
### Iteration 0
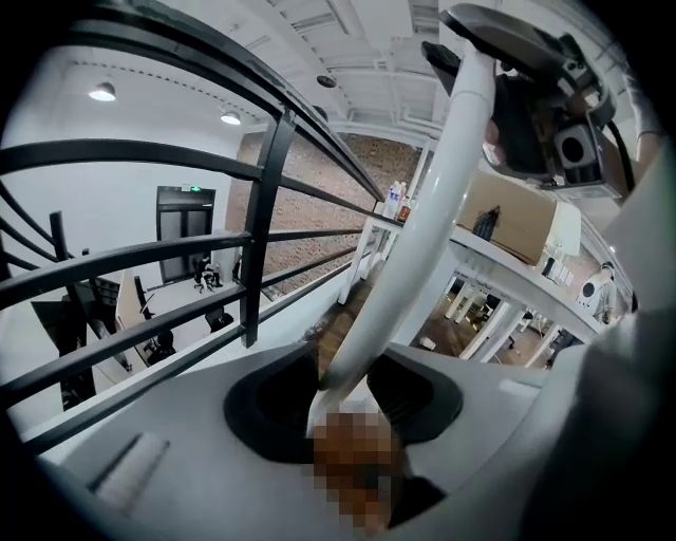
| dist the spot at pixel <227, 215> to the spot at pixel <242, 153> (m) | 2.2 |
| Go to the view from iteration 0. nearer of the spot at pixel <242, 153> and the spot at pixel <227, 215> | spot at pixel <242, 153> |
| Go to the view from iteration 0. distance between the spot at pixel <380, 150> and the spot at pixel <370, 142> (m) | 0.3 |

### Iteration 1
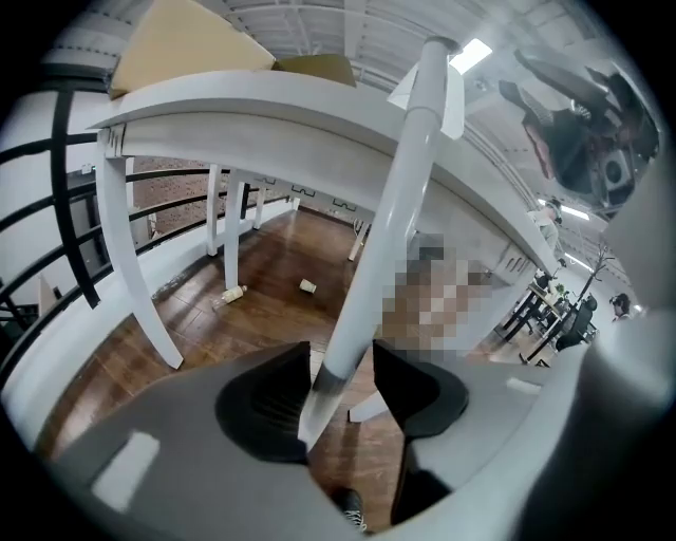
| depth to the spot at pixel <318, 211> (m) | 3.1 |
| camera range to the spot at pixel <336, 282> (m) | 1.3 |
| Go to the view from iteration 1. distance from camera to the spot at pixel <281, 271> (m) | 1.2 |
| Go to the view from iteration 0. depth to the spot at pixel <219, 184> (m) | 4.4 |
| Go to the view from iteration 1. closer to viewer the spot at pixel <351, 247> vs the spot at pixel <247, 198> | spot at pixel <247, 198> |
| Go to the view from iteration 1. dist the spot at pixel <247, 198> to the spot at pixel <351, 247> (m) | 1.4 |
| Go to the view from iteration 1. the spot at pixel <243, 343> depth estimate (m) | 0.6 |
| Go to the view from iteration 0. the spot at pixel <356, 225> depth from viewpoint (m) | 3.4 |
